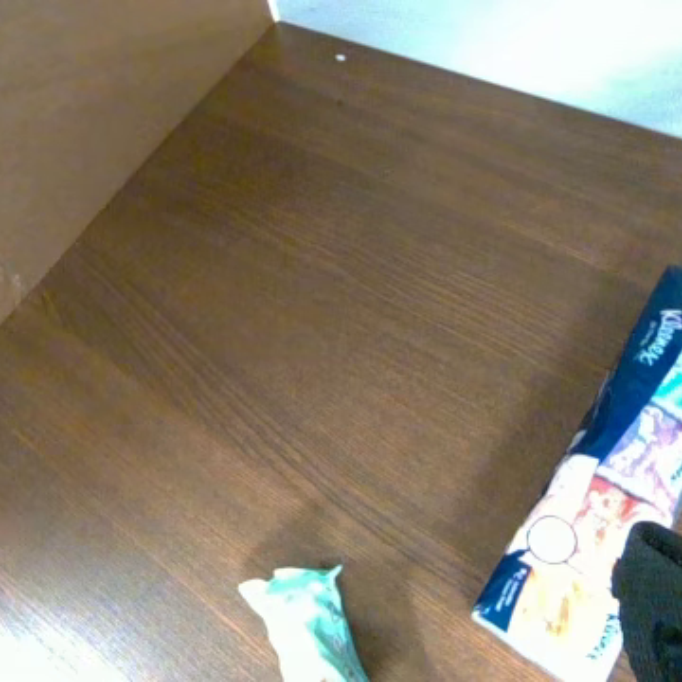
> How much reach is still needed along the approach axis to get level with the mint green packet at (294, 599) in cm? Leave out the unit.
19.8
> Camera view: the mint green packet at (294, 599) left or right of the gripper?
left
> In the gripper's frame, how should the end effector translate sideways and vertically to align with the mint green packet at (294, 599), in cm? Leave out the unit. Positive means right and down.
-1.5, 23.5
